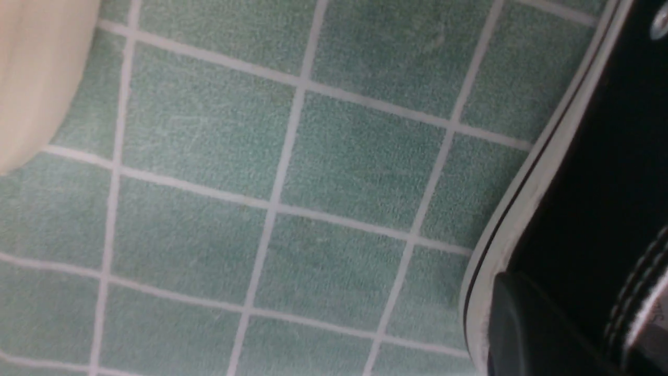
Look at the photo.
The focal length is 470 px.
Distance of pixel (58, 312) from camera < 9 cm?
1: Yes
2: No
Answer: 2
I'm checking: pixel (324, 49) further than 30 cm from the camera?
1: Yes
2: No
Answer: 2
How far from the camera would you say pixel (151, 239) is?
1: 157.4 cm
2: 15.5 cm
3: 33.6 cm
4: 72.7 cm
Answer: 2
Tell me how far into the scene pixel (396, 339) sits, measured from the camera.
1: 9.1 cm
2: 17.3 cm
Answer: 2
